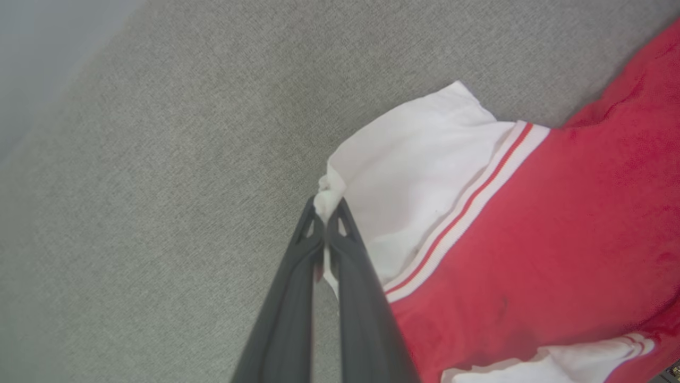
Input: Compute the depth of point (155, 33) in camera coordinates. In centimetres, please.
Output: about 16.2 centimetres
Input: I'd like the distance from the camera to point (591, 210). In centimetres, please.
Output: about 15.7 centimetres
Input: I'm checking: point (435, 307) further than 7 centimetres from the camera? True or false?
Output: true
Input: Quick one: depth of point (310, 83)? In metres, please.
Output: about 0.157 metres
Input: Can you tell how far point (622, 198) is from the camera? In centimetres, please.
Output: about 15.5 centimetres
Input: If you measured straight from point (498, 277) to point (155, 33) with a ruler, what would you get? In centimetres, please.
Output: about 27.0 centimetres
